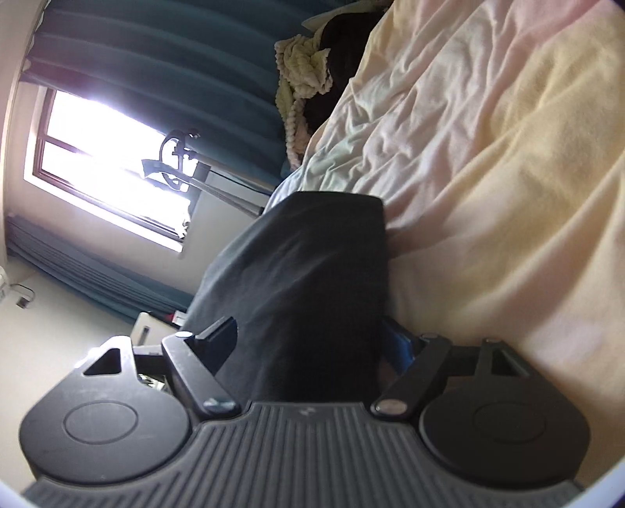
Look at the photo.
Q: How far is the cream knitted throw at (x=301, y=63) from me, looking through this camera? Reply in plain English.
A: About 94.5 cm.
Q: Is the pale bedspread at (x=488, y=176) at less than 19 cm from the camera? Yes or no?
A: Yes.
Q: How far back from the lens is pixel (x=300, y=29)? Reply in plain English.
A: 113.3 cm.
